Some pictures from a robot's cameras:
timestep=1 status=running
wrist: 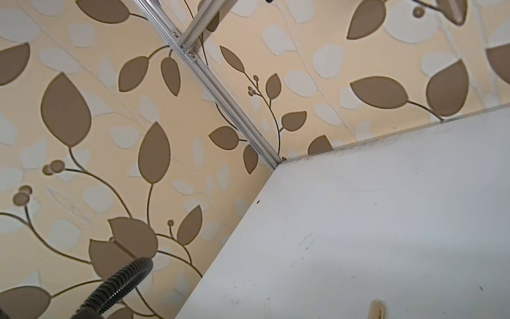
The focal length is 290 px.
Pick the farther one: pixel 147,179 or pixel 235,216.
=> pixel 235,216
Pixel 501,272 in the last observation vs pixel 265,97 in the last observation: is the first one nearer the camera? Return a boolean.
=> true
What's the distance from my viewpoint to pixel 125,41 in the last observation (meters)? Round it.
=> around 0.80 m
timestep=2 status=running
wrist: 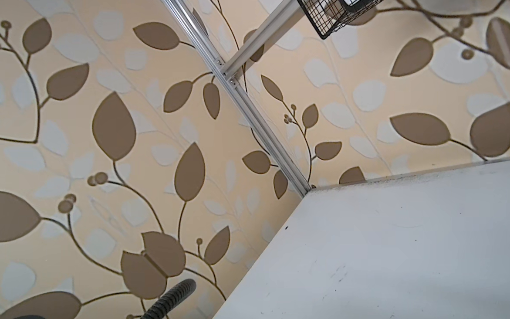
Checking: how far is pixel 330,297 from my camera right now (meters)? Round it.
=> around 0.49 m
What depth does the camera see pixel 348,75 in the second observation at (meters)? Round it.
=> around 0.63 m
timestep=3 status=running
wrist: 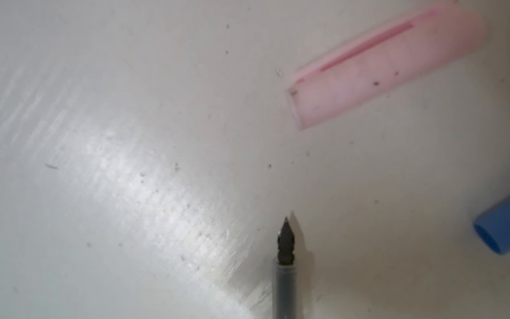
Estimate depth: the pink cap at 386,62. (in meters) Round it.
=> around 0.09 m
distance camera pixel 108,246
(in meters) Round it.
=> around 0.11 m
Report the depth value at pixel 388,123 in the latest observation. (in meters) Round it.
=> around 0.10 m
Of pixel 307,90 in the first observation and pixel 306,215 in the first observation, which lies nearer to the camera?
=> pixel 306,215 in the first observation
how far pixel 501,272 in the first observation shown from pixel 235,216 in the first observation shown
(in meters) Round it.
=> around 0.69 m
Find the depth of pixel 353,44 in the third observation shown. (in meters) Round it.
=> around 0.09 m
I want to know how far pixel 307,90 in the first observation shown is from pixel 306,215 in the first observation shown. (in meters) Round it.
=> around 0.28 m
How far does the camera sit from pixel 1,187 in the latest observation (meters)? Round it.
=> around 0.12 m
